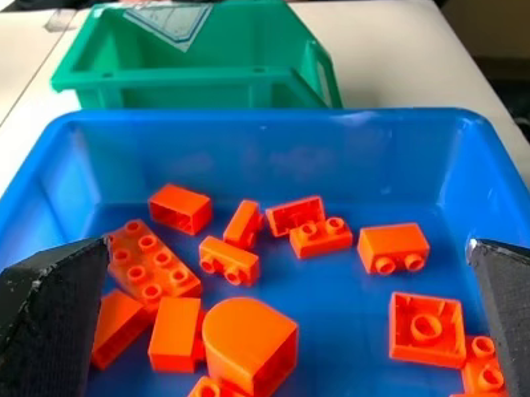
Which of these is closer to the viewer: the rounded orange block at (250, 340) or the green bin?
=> The rounded orange block
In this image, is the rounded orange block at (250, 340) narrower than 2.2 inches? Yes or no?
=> Yes
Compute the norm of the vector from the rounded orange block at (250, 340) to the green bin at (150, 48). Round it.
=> 10 inches
